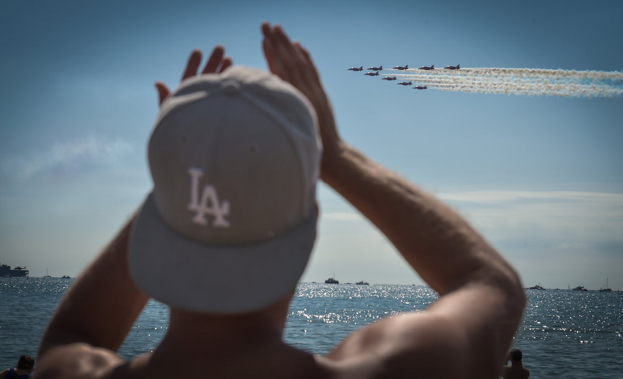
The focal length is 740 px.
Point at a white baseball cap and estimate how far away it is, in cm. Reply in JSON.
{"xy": [229, 195], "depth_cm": 69.8}
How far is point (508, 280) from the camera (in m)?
0.779
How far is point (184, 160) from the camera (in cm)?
70.4
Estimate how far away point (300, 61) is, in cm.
88.4
